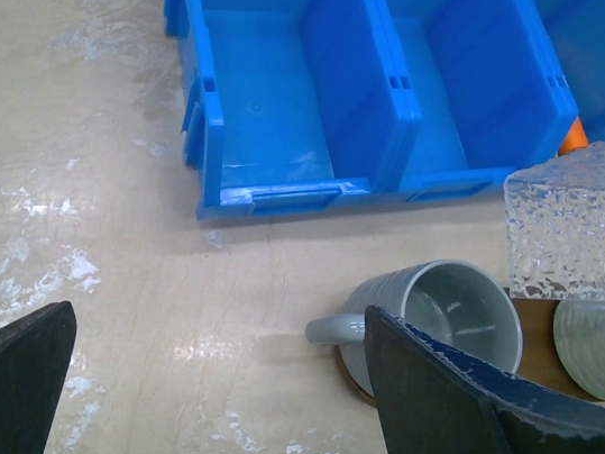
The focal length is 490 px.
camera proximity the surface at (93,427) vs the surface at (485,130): The surface at (93,427)
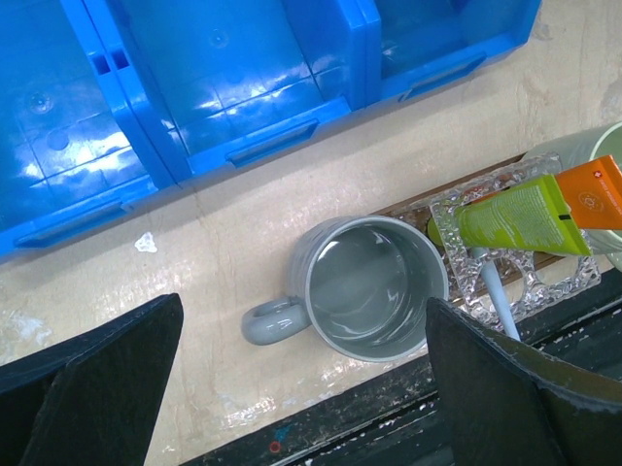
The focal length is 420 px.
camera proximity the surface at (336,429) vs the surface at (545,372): The surface at (545,372)
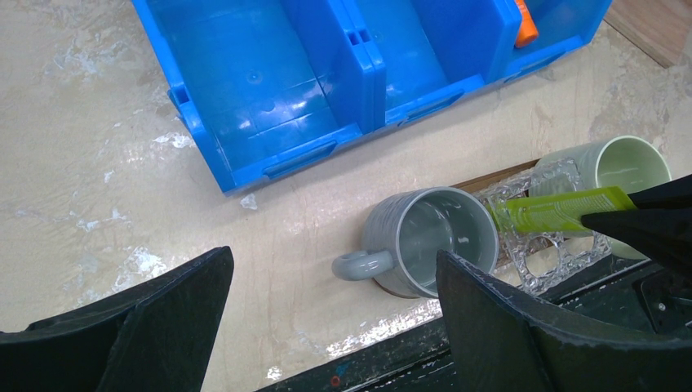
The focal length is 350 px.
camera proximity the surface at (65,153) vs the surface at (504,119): The surface at (65,153)
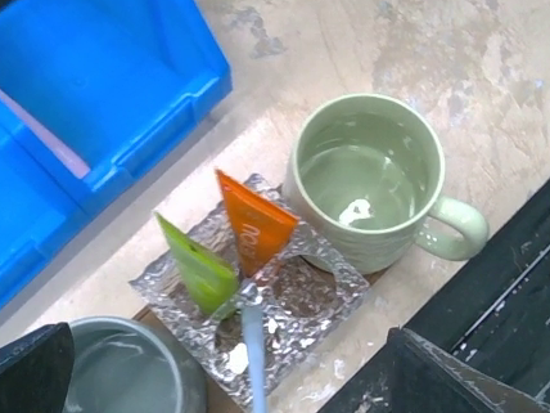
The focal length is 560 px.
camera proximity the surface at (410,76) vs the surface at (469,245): The surface at (469,245)
